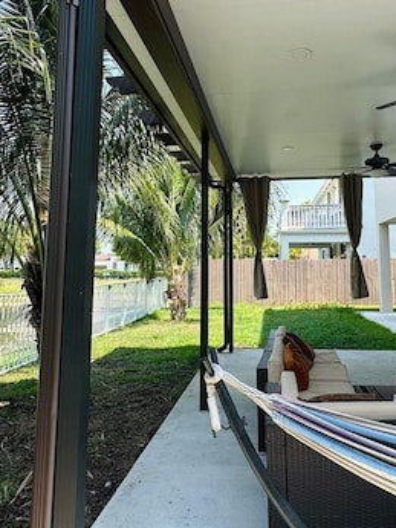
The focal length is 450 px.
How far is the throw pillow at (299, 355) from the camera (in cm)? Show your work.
Edge pixels: (284, 339), (313, 362)
Physical size ≈ 35.6 cm
Size in pixels = sqrt((313 - 284)^2 + (362 - 339)^2) = 37 px
Distance from the camera = focal length * physical size / size in pixels = 450 * 35.6 / 37 = 433.0 cm
